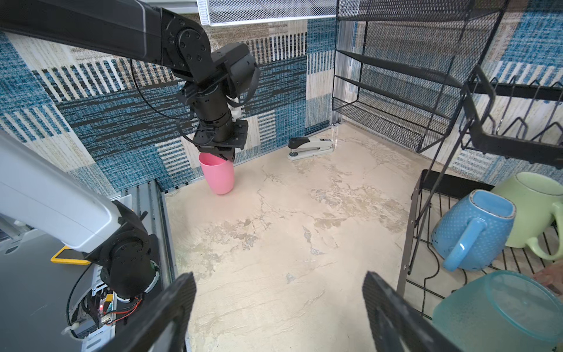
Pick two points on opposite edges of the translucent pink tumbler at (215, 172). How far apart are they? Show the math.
True size ≈ 7.2 cm
Endpoints: (204, 176), (233, 167)
Size in pixels = √((233 - 204)² + (176 - 167)²) = 30 px
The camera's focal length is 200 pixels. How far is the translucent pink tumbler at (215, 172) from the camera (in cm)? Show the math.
Distance from the camera = focal length × true size / size in pixels = 200 × 7.2 / 30 = 48.0 cm
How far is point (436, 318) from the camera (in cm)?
27.3
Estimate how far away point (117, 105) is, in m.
0.49
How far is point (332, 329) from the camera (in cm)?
30.1
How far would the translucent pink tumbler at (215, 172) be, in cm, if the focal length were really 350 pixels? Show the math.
Distance from the camera = focal length × true size / size in pixels = 350 × 7.2 / 30 = 84.0 cm
